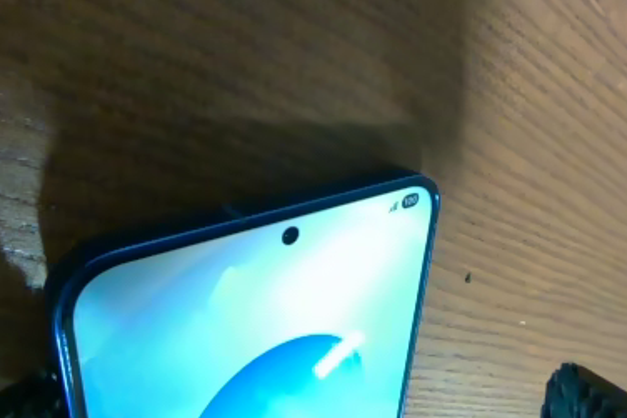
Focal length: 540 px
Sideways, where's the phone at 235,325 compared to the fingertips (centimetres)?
1.3 cm to the left

